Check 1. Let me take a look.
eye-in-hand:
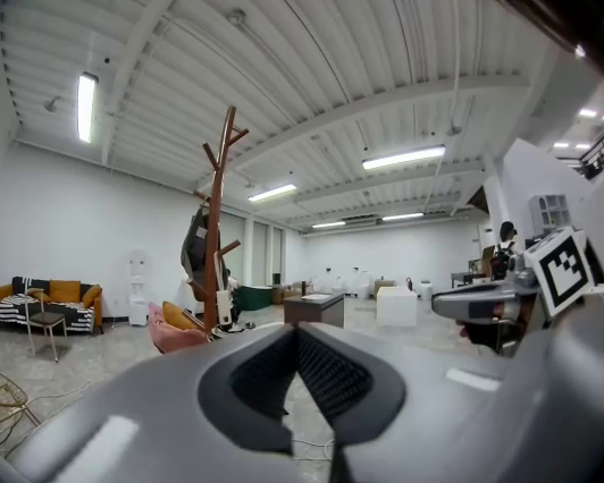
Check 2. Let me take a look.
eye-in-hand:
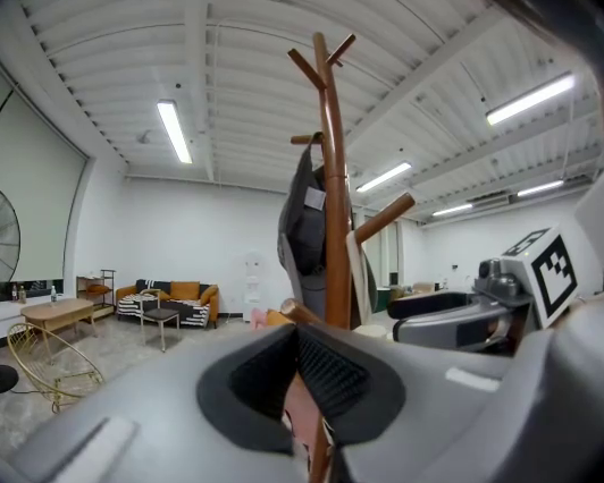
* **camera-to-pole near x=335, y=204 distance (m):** 0.22
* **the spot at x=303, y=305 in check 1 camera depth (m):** 1.71
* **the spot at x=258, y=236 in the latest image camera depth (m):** 3.29
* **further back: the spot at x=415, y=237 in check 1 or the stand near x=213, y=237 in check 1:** spot at x=415, y=237 in check 1
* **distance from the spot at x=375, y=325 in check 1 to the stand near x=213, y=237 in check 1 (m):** 3.22
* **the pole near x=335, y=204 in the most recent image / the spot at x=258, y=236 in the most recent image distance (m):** 3.21
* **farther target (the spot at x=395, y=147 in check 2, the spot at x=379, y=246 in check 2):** spot at x=379, y=246 in check 2
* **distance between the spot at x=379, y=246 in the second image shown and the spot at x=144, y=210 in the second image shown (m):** 5.59
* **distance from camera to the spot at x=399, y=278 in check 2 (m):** 4.57
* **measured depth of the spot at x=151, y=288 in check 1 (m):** 2.35
